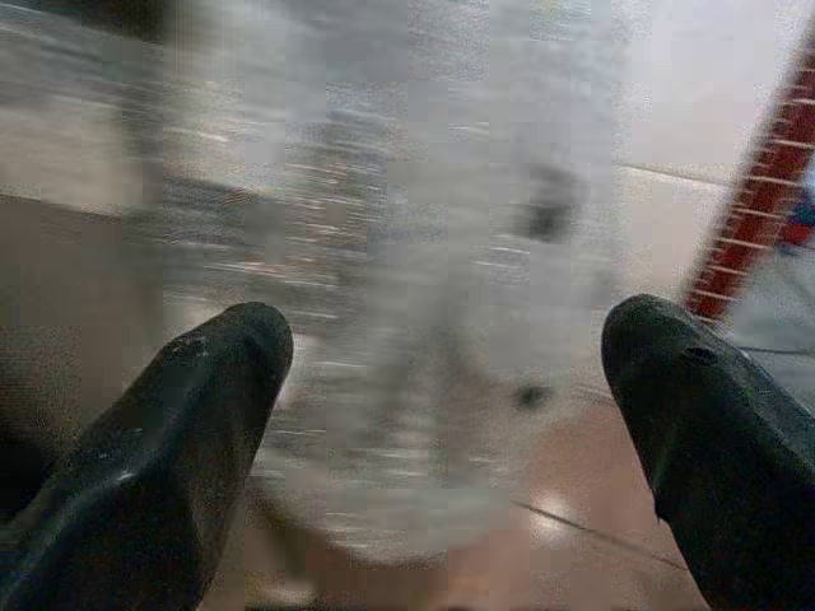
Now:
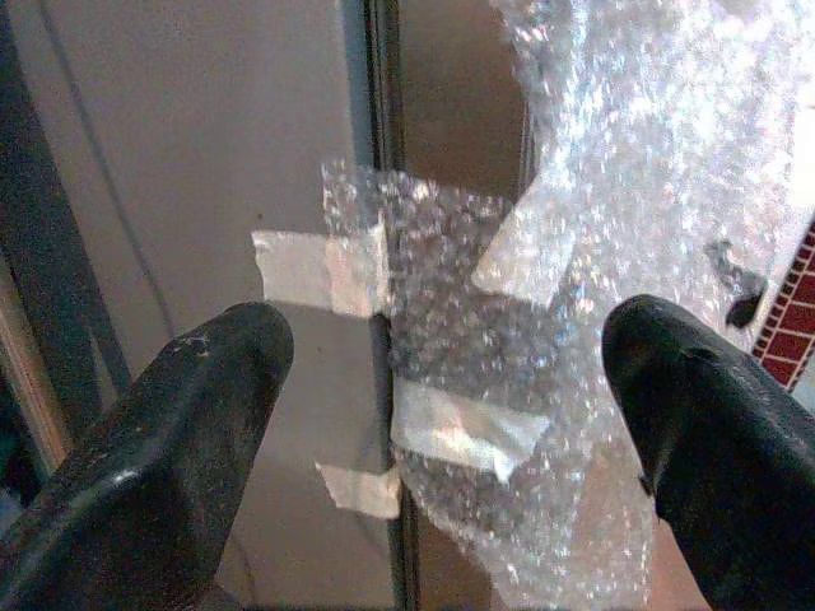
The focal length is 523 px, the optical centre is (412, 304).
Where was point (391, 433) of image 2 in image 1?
hidden
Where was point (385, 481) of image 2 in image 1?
hidden
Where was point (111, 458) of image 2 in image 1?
on the gripper
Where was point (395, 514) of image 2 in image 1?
hidden
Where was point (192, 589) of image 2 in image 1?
on the gripper
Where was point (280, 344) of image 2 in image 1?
on the gripper
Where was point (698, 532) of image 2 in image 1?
on the gripper
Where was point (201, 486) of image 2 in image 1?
on the gripper
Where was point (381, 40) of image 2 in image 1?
out of view
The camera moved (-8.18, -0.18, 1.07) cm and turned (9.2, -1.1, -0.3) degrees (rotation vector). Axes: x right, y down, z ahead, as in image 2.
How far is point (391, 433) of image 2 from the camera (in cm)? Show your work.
In image 1: hidden, so can't triangulate
Estimated depth ~ 25.2 cm
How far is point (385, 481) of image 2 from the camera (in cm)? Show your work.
In image 1: hidden, so can't triangulate
Estimated depth ~ 27.5 cm
